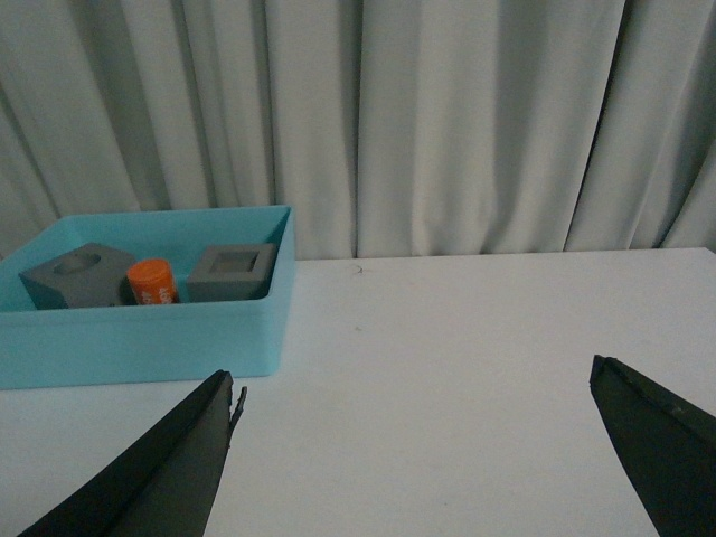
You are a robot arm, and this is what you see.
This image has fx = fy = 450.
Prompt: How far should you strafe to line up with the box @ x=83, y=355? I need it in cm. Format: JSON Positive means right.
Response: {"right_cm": -28.5}

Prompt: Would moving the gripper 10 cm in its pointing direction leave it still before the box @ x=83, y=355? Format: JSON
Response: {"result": true}

